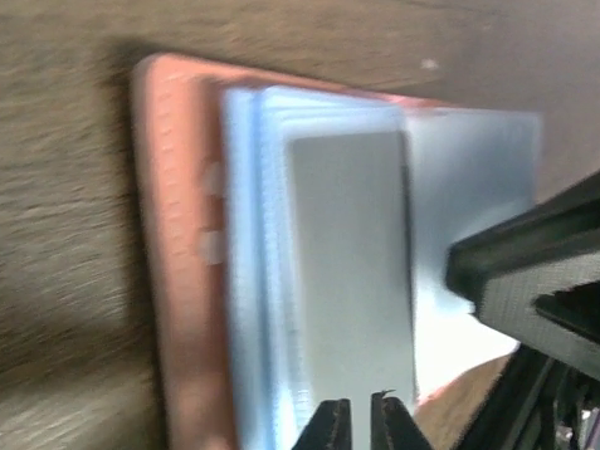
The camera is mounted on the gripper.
[request] With this view, which vertical direction should the gripper go to avoid bumping into the card holder near (247, 319)?
[reply] down
[request] In this image, should the gripper shift left or right to narrow the gap between itself and the card holder near (247, 319)?
[reply] left
[request] Given that the grey card near (347, 257) won't move, must the card holder near (247, 319) go left or right to reach it?
[reply] right
